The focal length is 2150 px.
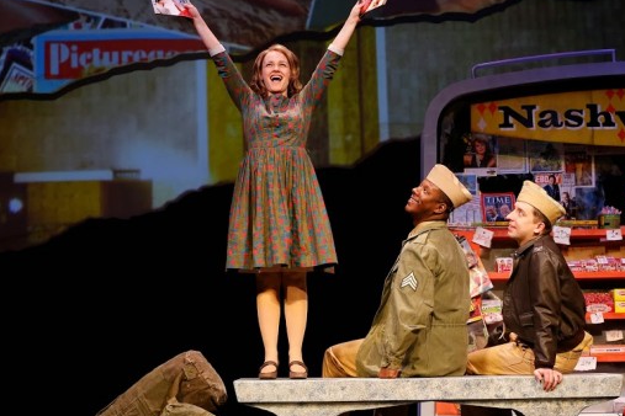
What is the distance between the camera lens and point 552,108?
44.1ft

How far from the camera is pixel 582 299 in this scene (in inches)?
384

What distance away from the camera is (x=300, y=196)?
9.48 metres

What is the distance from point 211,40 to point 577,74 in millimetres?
3994

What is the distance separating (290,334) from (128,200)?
4.78 metres

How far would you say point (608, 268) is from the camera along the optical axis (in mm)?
13196

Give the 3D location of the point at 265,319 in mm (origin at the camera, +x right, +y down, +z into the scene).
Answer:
(-209, 498, 9614)

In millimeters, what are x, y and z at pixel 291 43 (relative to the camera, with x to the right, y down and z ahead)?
(-140, -1103, 14438)

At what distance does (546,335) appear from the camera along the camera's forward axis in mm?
9288

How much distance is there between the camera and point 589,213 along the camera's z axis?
1343 cm

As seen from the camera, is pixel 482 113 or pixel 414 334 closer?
pixel 414 334

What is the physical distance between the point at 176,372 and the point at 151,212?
4695 millimetres

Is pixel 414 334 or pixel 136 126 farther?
pixel 136 126

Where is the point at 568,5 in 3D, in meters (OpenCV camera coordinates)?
(1.74, -1.38, 14.61)

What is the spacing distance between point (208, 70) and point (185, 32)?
0.30 m

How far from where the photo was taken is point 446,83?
47.2 feet

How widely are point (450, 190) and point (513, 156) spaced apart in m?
3.91

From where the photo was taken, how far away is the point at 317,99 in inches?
385

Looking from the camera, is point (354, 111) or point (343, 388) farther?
point (354, 111)

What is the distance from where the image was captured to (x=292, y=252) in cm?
951

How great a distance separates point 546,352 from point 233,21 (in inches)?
227
